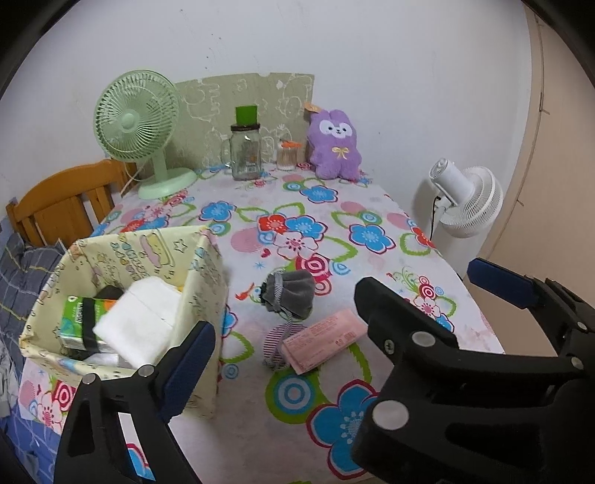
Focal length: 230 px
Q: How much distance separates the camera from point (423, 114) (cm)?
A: Somewhere near 58.7 centimeters.
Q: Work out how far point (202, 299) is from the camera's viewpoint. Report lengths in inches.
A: Somewhere near 6.4 inches.
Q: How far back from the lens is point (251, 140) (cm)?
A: Roughly 47.6 centimeters.
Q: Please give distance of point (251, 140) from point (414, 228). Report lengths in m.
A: Around 0.410 meters.
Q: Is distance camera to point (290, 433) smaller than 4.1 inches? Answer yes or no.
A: no
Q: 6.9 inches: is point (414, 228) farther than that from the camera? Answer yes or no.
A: yes
